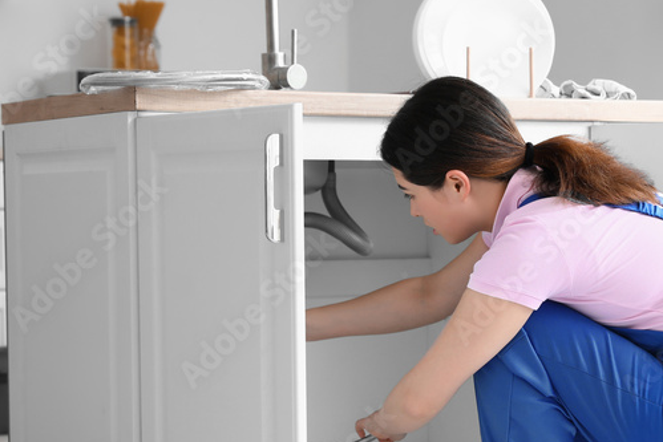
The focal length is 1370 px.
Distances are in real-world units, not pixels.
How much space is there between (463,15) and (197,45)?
2834 mm

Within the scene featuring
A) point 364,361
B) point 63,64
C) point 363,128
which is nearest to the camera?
point 363,128

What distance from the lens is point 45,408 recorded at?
224 centimetres

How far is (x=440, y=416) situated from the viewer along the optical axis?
273 cm

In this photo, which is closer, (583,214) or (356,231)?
(583,214)

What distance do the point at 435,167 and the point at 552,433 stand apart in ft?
1.35

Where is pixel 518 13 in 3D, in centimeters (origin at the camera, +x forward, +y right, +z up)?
(262, 36, 39)

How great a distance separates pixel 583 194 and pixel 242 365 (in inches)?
20.6

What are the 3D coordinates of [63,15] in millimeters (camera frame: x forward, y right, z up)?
(5025, -966, 739)

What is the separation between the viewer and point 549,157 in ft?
6.32

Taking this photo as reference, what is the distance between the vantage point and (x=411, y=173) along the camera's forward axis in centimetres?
192

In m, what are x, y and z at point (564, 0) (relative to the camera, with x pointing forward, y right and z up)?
(4.49, 0.76, 0.72)

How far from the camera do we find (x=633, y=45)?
4.22 metres

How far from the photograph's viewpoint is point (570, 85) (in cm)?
246

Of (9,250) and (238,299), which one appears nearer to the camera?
(238,299)

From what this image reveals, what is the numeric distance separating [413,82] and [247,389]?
366cm

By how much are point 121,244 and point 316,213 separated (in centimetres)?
43

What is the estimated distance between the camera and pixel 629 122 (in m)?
2.41

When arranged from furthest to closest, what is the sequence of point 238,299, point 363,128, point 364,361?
1. point 364,361
2. point 363,128
3. point 238,299

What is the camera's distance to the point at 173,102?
1974 millimetres

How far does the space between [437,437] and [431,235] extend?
410 millimetres

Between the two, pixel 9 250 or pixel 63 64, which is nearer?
pixel 9 250

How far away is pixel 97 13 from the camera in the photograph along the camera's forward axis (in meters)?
5.11
